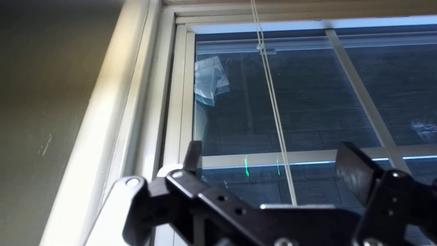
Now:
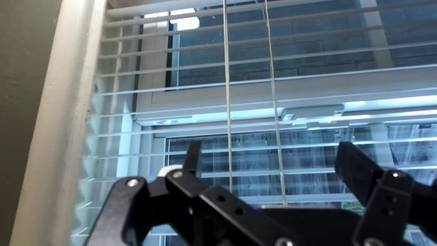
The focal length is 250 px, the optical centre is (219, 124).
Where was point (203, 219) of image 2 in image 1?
on the gripper
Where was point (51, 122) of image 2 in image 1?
out of view
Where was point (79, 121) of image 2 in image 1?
out of view
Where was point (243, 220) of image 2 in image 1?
on the gripper
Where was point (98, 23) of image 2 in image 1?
out of view
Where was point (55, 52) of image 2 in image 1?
out of view
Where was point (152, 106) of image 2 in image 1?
out of view
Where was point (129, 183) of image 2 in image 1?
on the gripper
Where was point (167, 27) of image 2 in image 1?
out of view
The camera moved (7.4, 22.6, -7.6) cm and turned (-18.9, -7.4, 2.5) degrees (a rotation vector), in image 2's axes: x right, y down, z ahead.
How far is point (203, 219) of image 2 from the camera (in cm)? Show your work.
Same point in image 1: it moves with the camera, so can't triangulate
Estimated depth ≈ 9.4 cm
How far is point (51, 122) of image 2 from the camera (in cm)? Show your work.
Same point in image 1: out of view, so can't triangulate
Estimated depth ≈ 24.0 cm
